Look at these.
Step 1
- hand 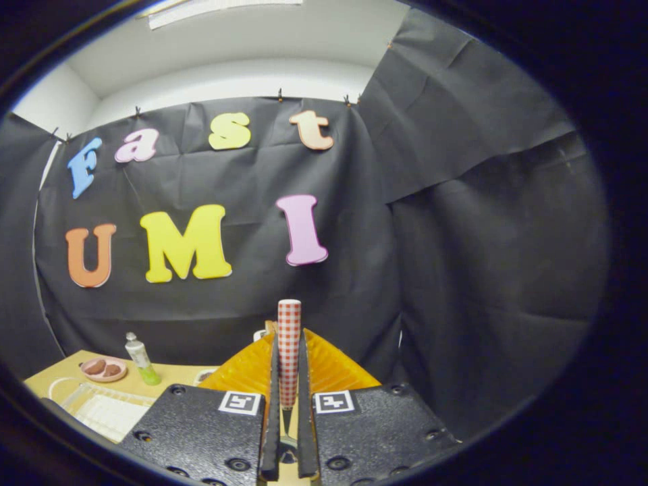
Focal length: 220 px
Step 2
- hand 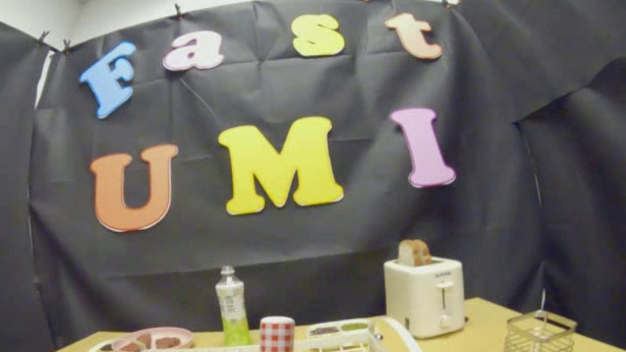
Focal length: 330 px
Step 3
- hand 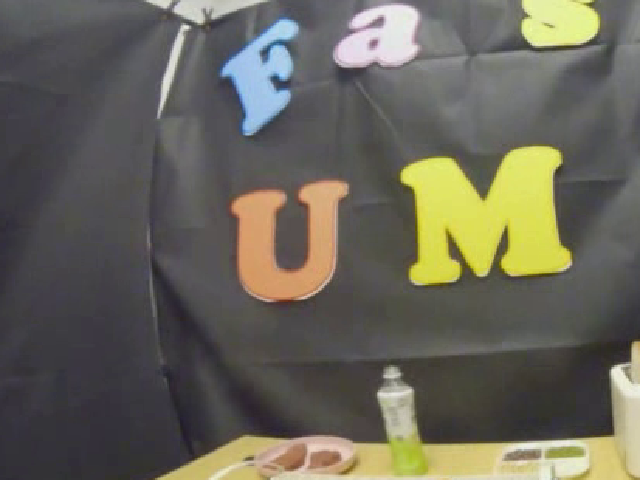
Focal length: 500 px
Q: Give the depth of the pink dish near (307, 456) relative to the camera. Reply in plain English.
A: About 95.1 cm.
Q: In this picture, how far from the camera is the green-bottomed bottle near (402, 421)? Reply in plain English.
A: Somewhere near 79.2 cm.
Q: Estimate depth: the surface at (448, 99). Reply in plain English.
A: The depth is 110.7 cm.
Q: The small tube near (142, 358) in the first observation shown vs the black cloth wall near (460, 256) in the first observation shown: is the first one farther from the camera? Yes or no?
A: no
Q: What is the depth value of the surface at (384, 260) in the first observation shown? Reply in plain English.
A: Approximately 90.9 cm.
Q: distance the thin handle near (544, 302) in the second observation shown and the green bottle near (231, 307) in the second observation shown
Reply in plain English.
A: ~105.6 cm
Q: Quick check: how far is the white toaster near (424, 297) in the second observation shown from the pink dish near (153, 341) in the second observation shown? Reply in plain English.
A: The distance is about 67.5 cm.
